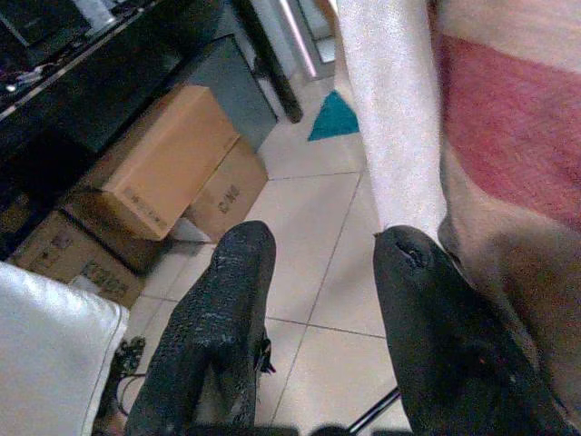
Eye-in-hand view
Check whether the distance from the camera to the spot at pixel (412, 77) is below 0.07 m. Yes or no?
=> No
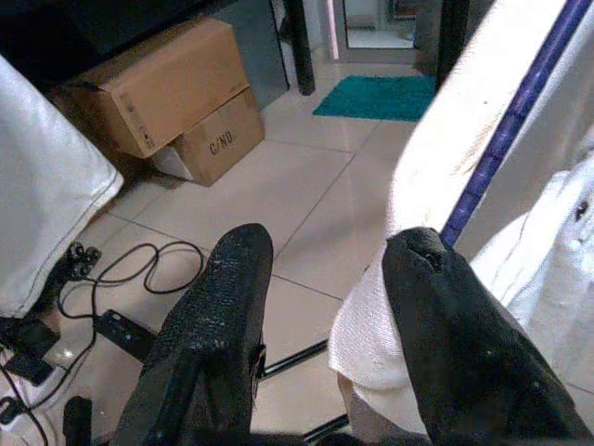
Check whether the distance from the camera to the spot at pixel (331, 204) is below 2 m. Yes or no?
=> Yes
